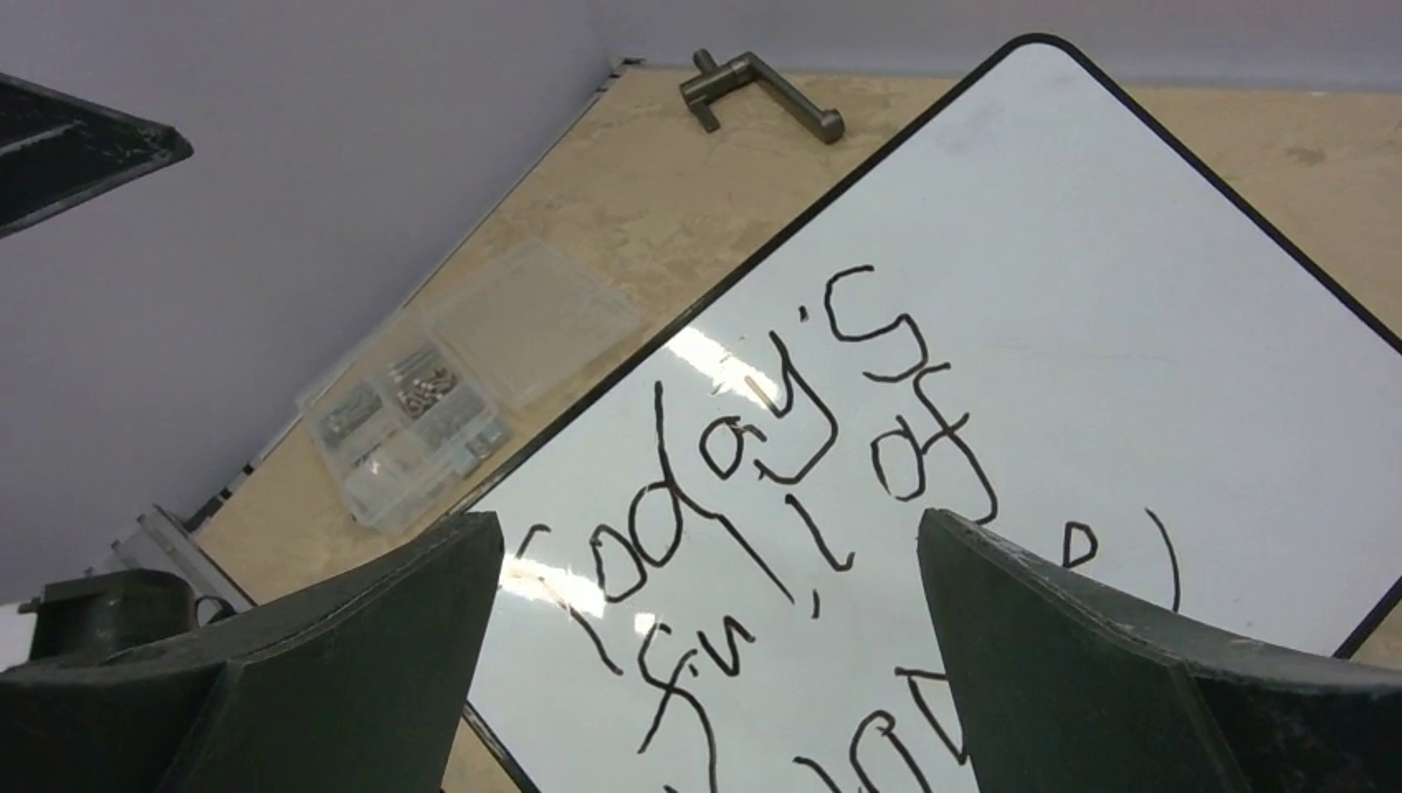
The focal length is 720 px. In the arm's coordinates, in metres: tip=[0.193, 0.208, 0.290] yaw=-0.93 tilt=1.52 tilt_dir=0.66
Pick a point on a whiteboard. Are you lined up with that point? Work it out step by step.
Whiteboard: at (1029, 342)
Spot straight below the gripper: (872, 759)
Error right in the image ≈ 0.102 m
Error up in the image ≈ 0.155 m
Image right, in the arm's axes = (cos(yaw), sin(yaw)) = (cos(-0.93), sin(-0.93)) = (0.598, -0.802)
Image up, in the arm's axes = (-sin(yaw), cos(yaw)) = (0.802, 0.598)
Move = error right * image right + error up * image up = 0.102 * (0.598, -0.802) + 0.155 * (0.802, 0.598) = (0.185, 0.011) m
Goal = tip + move = (0.193, 0.208) + (0.185, 0.011) = (0.378, 0.219) m
Distance to move = sqrt(0.185^2 + 0.011^2) = 0.185 m
Lined up (within 0.02 m)? 0.185 >= 0.02, so no
